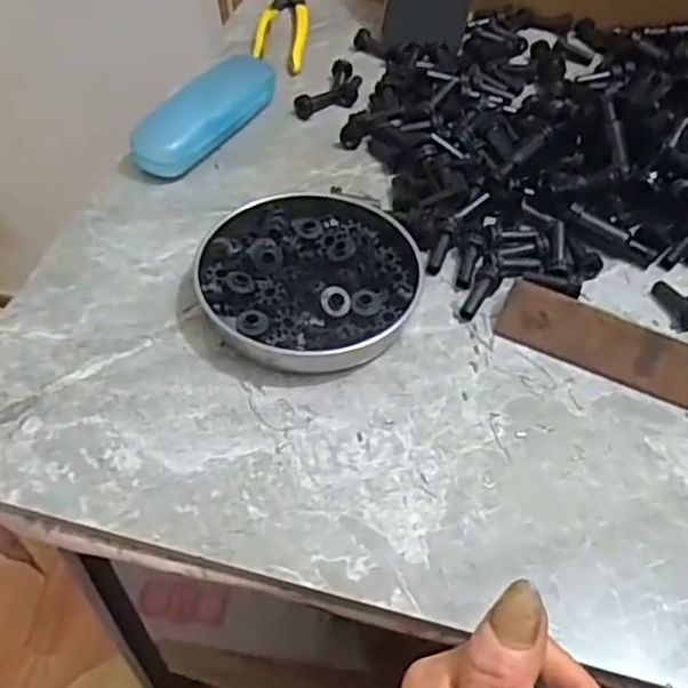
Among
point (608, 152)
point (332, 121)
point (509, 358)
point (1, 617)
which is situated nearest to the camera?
point (509, 358)

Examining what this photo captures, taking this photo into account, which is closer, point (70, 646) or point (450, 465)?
point (450, 465)

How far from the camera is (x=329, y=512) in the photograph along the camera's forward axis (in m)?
0.382

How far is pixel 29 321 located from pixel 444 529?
285 mm

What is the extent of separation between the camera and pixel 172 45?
41.87 inches

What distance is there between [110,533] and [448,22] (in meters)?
0.563

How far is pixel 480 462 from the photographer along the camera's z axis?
0.404m

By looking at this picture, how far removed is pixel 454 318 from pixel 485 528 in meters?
0.146

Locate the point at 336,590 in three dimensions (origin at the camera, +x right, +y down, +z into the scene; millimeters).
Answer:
(-4, 119, 354)

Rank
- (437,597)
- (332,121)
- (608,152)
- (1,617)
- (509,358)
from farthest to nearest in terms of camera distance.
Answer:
1. (1,617)
2. (332,121)
3. (608,152)
4. (509,358)
5. (437,597)

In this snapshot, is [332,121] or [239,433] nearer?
[239,433]

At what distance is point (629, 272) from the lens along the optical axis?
0.507 m

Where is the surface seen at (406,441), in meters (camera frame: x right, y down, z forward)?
(0.035, 0.055, 0.410)

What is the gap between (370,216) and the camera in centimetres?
50.8

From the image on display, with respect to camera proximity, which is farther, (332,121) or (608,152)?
(332,121)

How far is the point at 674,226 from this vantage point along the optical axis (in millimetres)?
515

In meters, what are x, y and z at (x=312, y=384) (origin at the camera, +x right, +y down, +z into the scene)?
(-0.019, 0.024, 0.434)

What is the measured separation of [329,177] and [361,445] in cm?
24.9

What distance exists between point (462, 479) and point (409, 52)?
44.9cm

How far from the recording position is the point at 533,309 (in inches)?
17.96

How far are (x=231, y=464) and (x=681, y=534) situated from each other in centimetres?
23.8

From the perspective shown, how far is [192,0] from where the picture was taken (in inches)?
41.04

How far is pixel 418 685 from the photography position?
0.259 m
